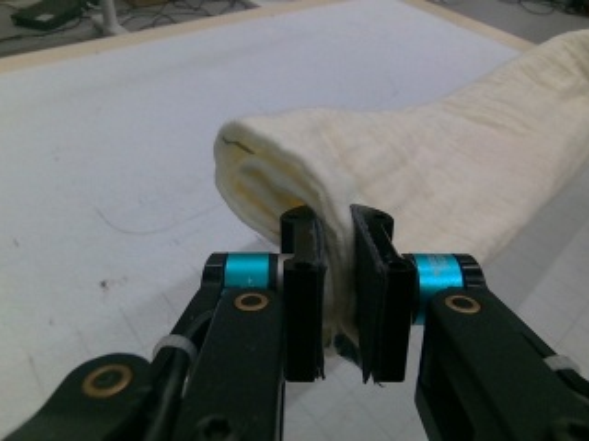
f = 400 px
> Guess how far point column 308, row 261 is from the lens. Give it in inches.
3 inches
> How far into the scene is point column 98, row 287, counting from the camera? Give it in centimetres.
19 centimetres
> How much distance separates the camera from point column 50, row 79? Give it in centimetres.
32 centimetres
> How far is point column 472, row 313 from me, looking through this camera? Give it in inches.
3 inches
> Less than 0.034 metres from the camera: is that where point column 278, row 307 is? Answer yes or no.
No
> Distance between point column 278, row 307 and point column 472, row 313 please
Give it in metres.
0.03 metres
